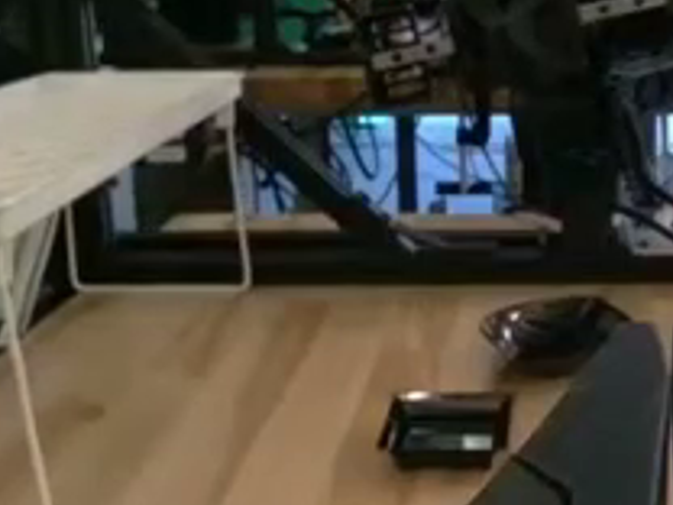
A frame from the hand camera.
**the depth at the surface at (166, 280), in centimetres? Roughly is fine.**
81 centimetres.

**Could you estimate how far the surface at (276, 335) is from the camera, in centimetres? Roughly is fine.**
70 centimetres.

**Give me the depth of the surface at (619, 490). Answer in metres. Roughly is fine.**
0.07 metres.

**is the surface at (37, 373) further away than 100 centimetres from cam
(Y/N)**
N.

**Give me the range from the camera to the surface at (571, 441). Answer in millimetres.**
77 millimetres.

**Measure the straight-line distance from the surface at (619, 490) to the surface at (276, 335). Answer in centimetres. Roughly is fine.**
64 centimetres.

